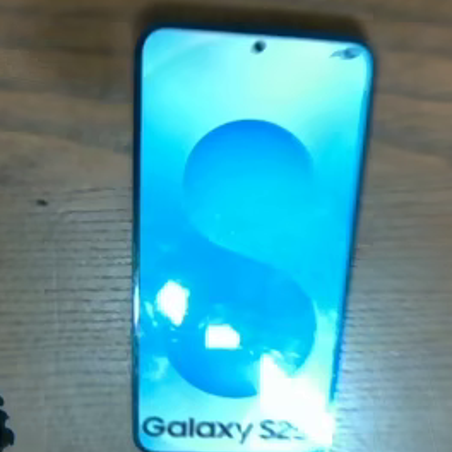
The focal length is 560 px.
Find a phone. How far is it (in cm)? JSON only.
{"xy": [250, 98], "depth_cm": 17.3}
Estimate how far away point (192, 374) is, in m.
0.201
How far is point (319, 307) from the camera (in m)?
0.196
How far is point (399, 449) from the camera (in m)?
0.229
